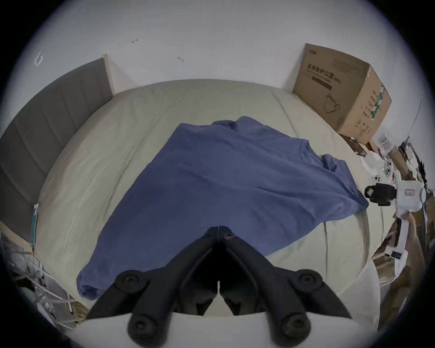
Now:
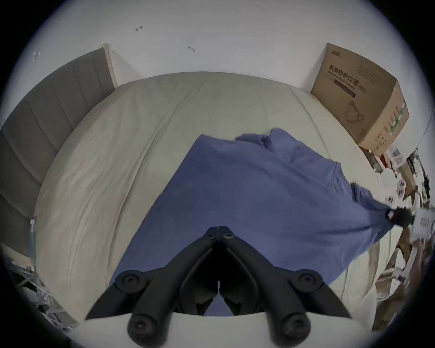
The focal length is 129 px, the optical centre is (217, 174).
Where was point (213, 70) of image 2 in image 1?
[200, 77]
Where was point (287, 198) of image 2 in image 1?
[248, 163]
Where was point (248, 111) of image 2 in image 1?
[224, 107]
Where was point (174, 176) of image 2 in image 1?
[161, 151]
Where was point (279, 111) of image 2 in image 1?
[252, 106]
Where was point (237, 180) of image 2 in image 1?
[206, 151]
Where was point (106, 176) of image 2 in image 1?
[110, 157]
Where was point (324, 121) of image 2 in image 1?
[300, 112]
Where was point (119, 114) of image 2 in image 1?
[120, 115]
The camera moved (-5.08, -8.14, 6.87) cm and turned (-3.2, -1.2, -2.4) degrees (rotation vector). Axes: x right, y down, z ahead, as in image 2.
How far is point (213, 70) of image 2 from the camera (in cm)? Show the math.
Same point in image 1: (200, 77)
Lens distortion: too large to triangulate
Depth by eye: about 65.5 cm
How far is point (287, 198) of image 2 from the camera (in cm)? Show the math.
Same point in image 1: (248, 163)
Lens distortion: too large to triangulate
Depth by eye: about 21.2 cm
